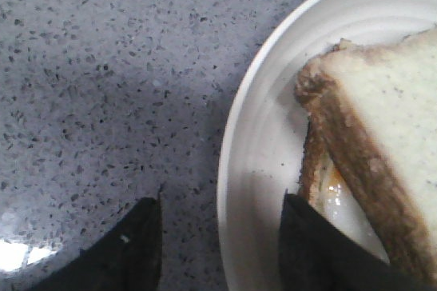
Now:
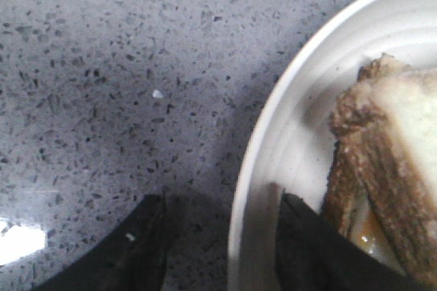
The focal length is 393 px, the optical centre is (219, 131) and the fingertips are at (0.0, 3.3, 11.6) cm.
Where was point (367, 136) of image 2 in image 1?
[323, 100]
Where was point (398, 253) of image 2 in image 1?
[353, 191]
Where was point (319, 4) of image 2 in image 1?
[289, 3]
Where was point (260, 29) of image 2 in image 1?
[240, 26]
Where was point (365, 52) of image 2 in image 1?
[329, 40]
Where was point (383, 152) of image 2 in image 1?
[334, 110]
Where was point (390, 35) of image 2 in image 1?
[350, 25]
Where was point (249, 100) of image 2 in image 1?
[234, 85]
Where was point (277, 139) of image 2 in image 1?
[257, 113]
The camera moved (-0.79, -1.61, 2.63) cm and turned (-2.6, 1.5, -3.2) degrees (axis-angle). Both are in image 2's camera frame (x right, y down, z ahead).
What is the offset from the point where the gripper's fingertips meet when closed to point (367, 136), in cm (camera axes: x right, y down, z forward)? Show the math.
In image 1: (323, 100)
Lens distortion: small
Corrected for the turn = (323, 100) rotated by (2.6, -1.5, 3.2) degrees = (315, 88)
Parallax in x = 315 − 367 = -52 px
Pixels from centre = 315 − 219 = 96 px
Depth = (focal length × move right − pixels from centre × move ahead) ÷ parallax = (393 × (-0.79) − 96 × 2.63) ÷ (-52) = (-310.47 − 252.48) ÷ (-52) = -562.95 ÷ (-52) = 10.8 cm
Right of the camera = (x − centre x) × depth ÷ focal length = (367 − 219) × 10.8 ÷ 393 = 4.1 cm
Down from the camera = (y − centre y) × depth ÷ focal length = (136 − 131) × 10.8 ÷ 393 = 0.1 cm
From the fingertips = (right, down, depth) − fingertips = (4.1, 0.1, 10.8) − (0.0, 3.3, 11.6) = (4.1, -3.2, -0.8) cm
Between the fingers? no
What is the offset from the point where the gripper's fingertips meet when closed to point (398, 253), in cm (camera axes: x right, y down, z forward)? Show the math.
In image 1: (353, 191)
Lens distortion: small
Corrected for the turn = (353, 191) rotated by (2.6, -1.5, 3.2) degrees = (338, 179)
Parallax in y = 179 − 253 = -74 px
Pixels from centre = 179 − 131 = 48 px
Depth = (focal length × move down − pixels from centre × move ahead) ÷ parallax = (393 × (-1.61) − 48 × 2.63) ÷ (-74) = (-632.73 − 126.24) ÷ (-74) = -758.97 ÷ (-74) = 10.3 cm
Right of the camera = (x − centre x) × depth ÷ focal length = (398 − 219) × 10.3 ÷ 393 = 4.7 cm
Down from the camera = (y − centre y) × depth ÷ focal length = (253 − 131) × 10.3 ÷ 393 = 3.2 cm
From the fingertips = (right, down, depth) − fingertips = (4.7, 3.2, 10.3) − (0.0, 3.3, 11.6) = (4.7, -0.1, -1.3) cm
Between the fingers? maybe
